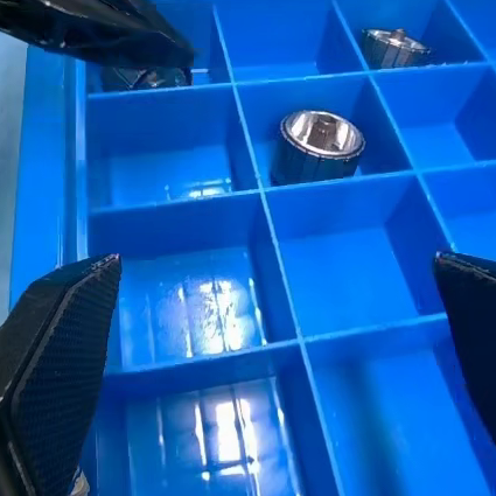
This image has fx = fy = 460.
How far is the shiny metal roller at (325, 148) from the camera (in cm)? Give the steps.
True span ≈ 3.1 cm
Edges: (278, 148), (363, 148)
Apparent span = 363 − 278 = 85 px
Depth = focal length × true span ÷ apparent span = 460 × 3.1 ÷ 85 = 16.8 cm
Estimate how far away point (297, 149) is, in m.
0.171
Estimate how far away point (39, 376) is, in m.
0.064
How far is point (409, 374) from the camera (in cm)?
14.4
